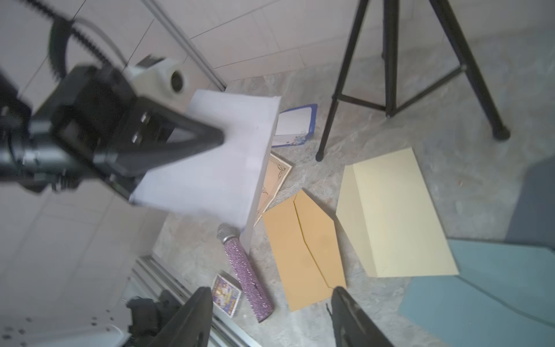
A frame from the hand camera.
Which of these two is farther away from the gripper's fingertips: the brown envelope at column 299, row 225 or the small card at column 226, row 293? Answer: the small card
Toward the microphone in the image: is the small card moved up or down? Answer: up
Moving left or right — which one takes the gripper away from the microphone? Answer: right
